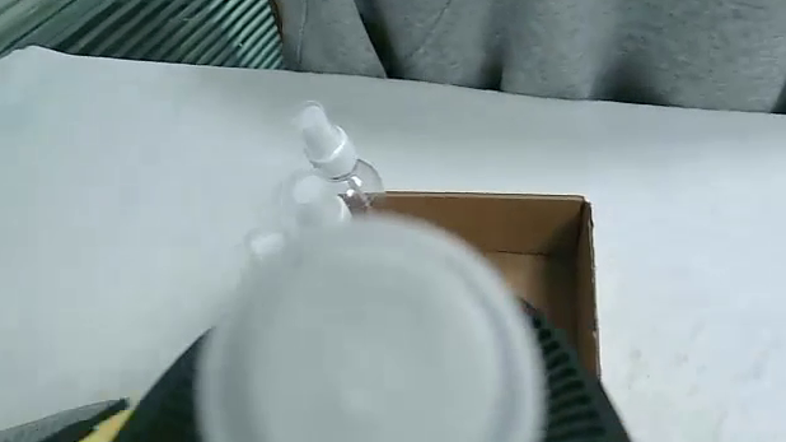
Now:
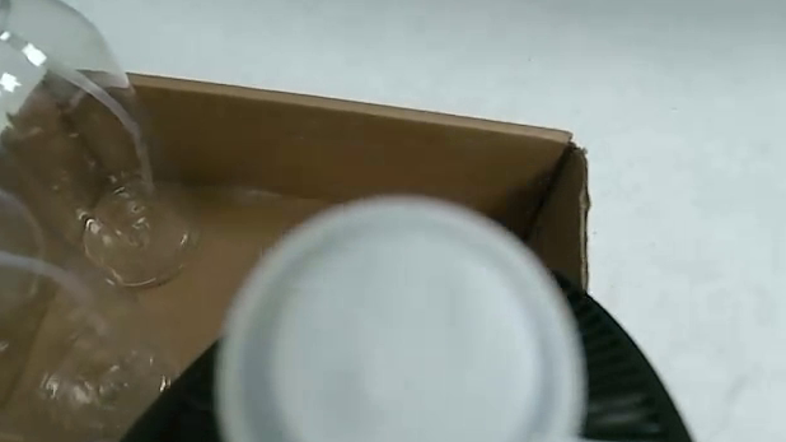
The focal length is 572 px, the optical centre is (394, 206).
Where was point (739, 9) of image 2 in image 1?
[701, 132]
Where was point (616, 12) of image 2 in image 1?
[622, 142]
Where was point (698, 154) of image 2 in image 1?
[678, 215]
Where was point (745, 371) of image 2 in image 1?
[711, 324]
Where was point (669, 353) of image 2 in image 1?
[665, 317]
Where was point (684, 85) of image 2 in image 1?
[668, 178]
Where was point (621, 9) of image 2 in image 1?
[625, 140]
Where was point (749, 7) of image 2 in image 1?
[708, 130]
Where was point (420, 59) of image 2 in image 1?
[507, 178]
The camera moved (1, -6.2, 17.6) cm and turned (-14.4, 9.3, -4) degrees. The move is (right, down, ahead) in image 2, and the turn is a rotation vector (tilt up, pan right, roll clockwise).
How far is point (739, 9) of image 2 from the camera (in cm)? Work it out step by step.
Same point in image 1: (701, 132)
Lens distortion: small
Corrected for the turn = (701, 132) rotated by (14.4, -9.3, 4) degrees = (613, 8)
Parallax in x = 613 - 739 = -126 px
Pixels from centre = 613 - 394 = 219 px
Depth = (focal length * move right - pixels from centre * move ahead) / parallax = (572 * 1 - 219 * 17.6) / (-126) = (572 - 3854.4) / (-126) = -3282.4 / (-126) = 26.1 cm
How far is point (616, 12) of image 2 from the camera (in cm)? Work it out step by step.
Same point in image 1: (622, 142)
Lens distortion: small
Corrected for the turn = (622, 142) rotated by (14.4, -9.3, 4) degrees = (538, 10)
Parallax in x = 538 - 616 = -78 px
Pixels from centre = 538 - 394 = 144 px
Depth = (focal length * move right - pixels from centre * move ahead) / parallax = (572 * 1 - 144 * 17.6) / (-78) = (572 - 2534.4) / (-78) = -1962.4 / (-78) = 25.2 cm
